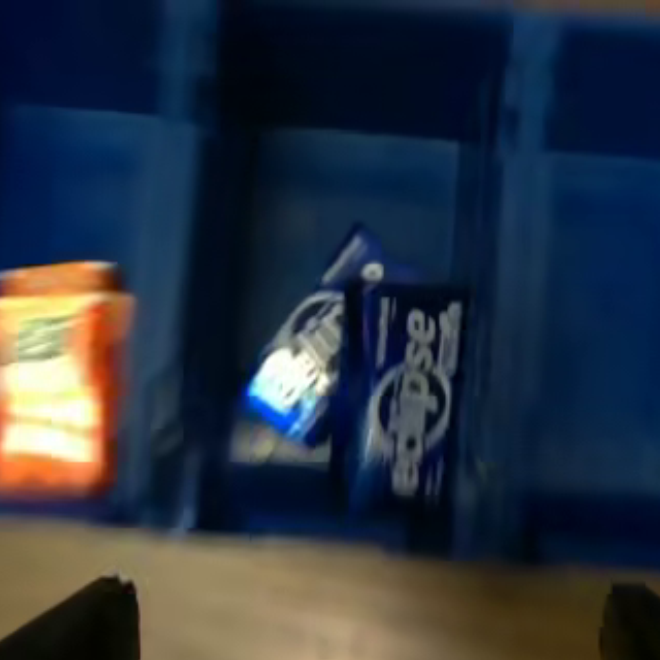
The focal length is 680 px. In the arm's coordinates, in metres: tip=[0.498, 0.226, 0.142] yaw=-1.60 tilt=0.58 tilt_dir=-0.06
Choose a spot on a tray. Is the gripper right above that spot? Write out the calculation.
Tray: pixel (617, 310)
Where the gripper would land: (373, 503)
Offset right in the picture ~ 0.095 m
Offset up in the picture ~ 0.075 m
Picture right, in the arm's axes = (cos(yaw), sin(yaw)) = (cos(-1.60), sin(-1.60)) = (-0.029, -1.000)
Picture up, in the arm's axes = (-sin(yaw), cos(yaw)) = (1.000, -0.029)
Move = offset right * picture right + offset up * picture up = 0.095 * (-0.029, -1.000) + 0.075 * (1.000, -0.029) = (0.072, -0.097) m
Target = tip + move = (0.498, 0.226) + (0.072, -0.097) = (0.570, 0.129) m
Length of the move = sqrt(0.072**2 + (-0.097)**2) = 0.121 m
Lined up (within 0.02 m)? 0.121 >= 0.02, so no
